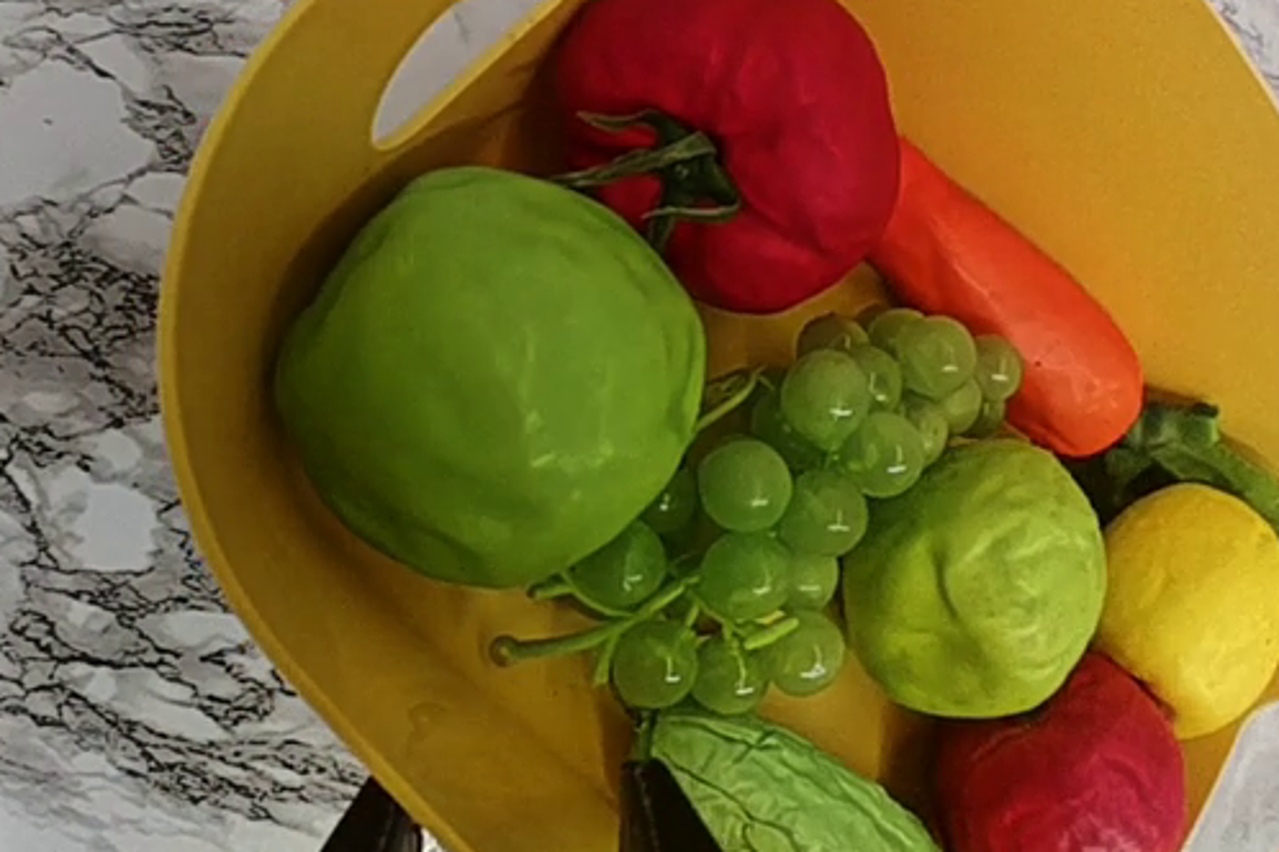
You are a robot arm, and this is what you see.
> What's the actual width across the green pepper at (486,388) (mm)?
Around 70 mm.
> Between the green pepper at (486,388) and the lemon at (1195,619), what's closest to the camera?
The green pepper.
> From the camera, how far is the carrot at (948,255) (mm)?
Around 201 mm.
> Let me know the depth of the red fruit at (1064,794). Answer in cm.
Around 16.0 cm.
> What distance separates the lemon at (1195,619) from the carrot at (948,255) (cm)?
Around 12.3 cm.
